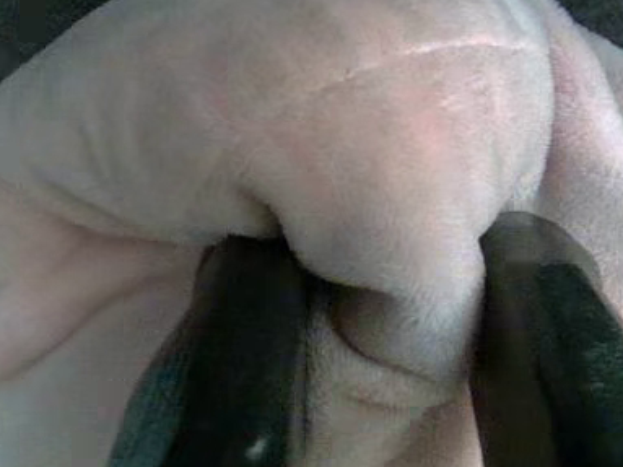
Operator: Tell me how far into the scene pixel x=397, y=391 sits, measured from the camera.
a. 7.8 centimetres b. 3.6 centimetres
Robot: a.
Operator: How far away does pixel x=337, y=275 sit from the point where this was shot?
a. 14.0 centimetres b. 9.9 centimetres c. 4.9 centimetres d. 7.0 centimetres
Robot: d.
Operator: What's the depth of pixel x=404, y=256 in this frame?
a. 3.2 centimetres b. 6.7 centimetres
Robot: b.
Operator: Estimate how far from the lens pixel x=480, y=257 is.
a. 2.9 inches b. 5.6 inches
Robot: a.
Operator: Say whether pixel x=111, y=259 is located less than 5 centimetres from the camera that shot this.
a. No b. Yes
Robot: a.
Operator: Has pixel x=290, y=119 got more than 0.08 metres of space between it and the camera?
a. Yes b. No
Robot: b.
